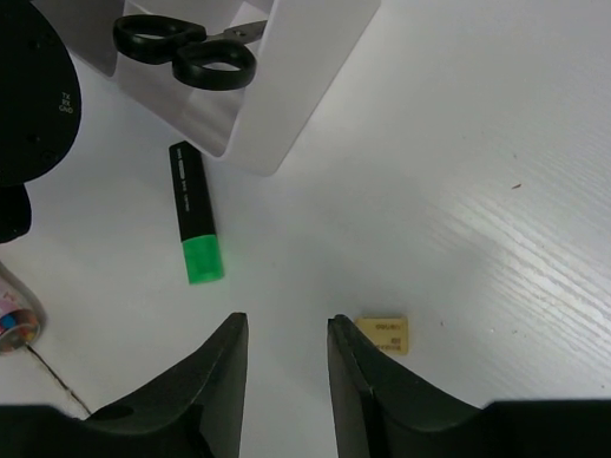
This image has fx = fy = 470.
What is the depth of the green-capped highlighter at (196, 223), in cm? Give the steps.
Real size ~ 10.2 cm
Edge pixels: (181, 143), (207, 281)
Size in pixels = sqrt((207 - 181)**2 + (281 - 143)**2) = 140 px
Depth = focal length * real size / size in pixels = 470 * 10.2 / 140 = 34.2 cm
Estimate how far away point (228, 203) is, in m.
0.336
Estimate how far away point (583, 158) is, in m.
0.258
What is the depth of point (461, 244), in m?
0.281
